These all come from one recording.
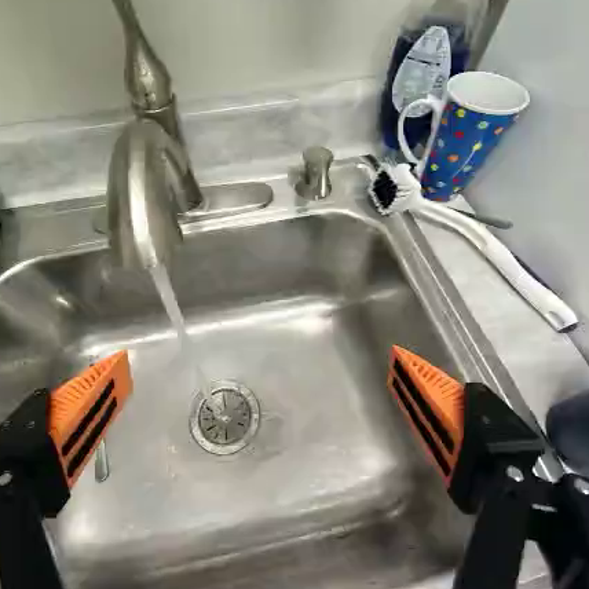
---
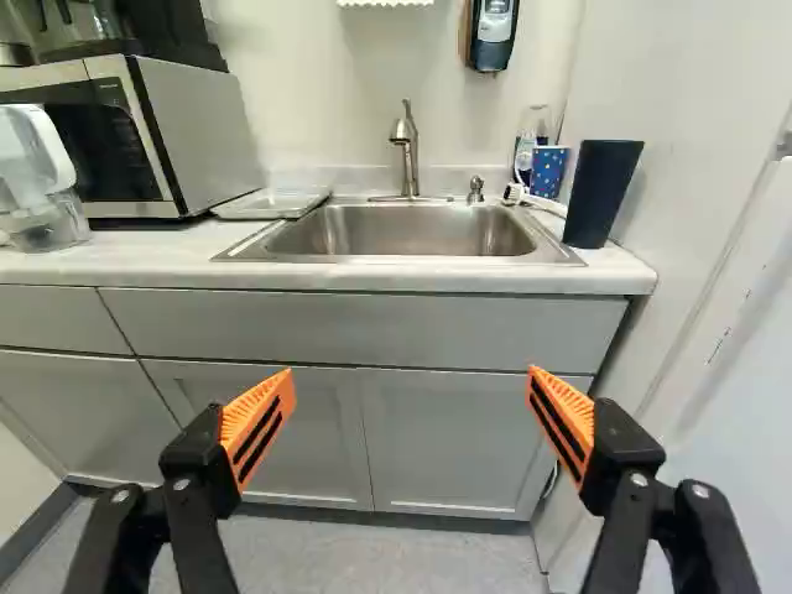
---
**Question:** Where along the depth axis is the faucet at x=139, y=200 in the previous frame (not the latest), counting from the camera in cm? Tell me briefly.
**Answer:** 21.6 cm from the camera.

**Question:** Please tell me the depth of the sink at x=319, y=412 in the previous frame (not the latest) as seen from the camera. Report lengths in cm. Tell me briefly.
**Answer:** Close to 52.2 cm.

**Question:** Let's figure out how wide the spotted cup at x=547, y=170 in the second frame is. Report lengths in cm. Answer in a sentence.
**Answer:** It's about 8.0 cm across.

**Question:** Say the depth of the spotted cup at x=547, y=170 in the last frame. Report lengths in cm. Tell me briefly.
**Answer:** 76.2 cm from the camera.

